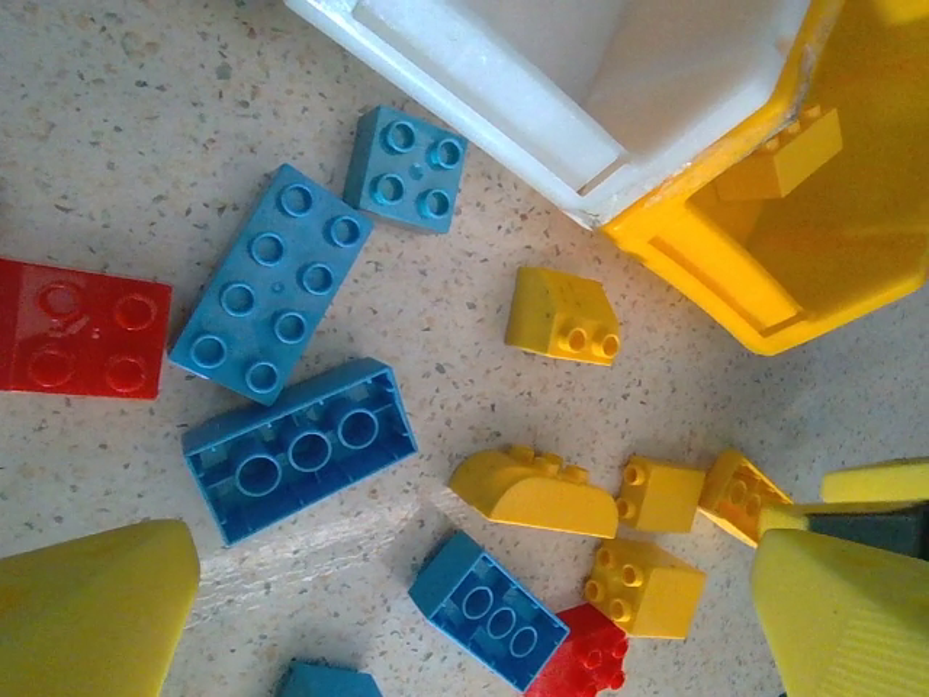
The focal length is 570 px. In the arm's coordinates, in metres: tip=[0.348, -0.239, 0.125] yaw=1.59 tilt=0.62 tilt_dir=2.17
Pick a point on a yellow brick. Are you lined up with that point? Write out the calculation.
Yellow brick: at (649, 591)
Spot straight below the gripper: (317, 421)
Offset right in the picture ≈ 0.135 m
Offset up in the picture ≈ -0.093 m
Picture right, in the arm's axes = (cos(yaw), sin(yaw)) = (cos(1.59), sin(1.59)) = (-0.019, 1.000)
Picture up, in the arm's axes = (-sin(yaw), cos(yaw)) = (-1.000, -0.019)
Move = offset right * picture right + offset up * picture up = 0.135 * (-0.019, 1.000) + (-0.093) * (-1.000, -0.019) = (0.090, 0.137) m
Target = tip + move = (0.348, -0.239) + (0.090, 0.137) = (0.438, -0.102) m
Length of the move = sqrt(0.090^2 + 0.137^2) = 0.164 m
Lined up (within 0.02 m)? 0.164 >= 0.02, so no
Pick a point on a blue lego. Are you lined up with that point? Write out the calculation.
Blue lego: at (466, 594)
Spot straight below the gripper: (317, 421)
Offset right in the picture ≈ 0.051 m
Offset up in the picture ≈ -0.073 m
Picture right, in the arm's axes = (cos(yaw), sin(yaw)) = (cos(1.59), sin(1.59)) = (-0.019, 1.000)
Picture up, in the arm's axes = (-sin(yaw), cos(yaw)) = (-1.000, -0.019)
Move = offset right * picture right + offset up * picture up = 0.051 * (-0.019, 1.000) + (-0.073) * (-1.000, -0.019) = (0.072, 0.052) m
Target = tip + move = (0.348, -0.239) + (0.072, 0.052) = (0.420, -0.187) m
Length of the move = sqrt(0.072^2 + 0.052^2) = 0.089 m
Lined up (within 0.02 m)? 0.089 >= 0.02, so no
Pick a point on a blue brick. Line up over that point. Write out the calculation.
Blue brick: at (263, 305)
Spot straight below the gripper: (317, 421)
Offset right in the picture ≈ -0.014 m
Offset up in the picture ≈ 0.035 m
Picture right, in the arm's axes = (cos(yaw), sin(yaw)) = (cos(1.59), sin(1.59)) = (-0.019, 1.000)
Picture up, in the arm's axes = (-sin(yaw), cos(yaw)) = (-1.000, -0.019)
Move = offset right * picture right + offset up * picture up = -0.014 * (-0.019, 1.000) + 0.035 * (-1.000, -0.019) = (-0.035, -0.015) m
Target = tip + move = (0.348, -0.239) + (-0.035, -0.015) = (0.313, -0.254) m
Length of the move = sqrt((-0.035)^2 + (-0.015)^2) = 0.038 m
Lined up before moving (within 0.02 m)? 0.038 >= 0.02, so no
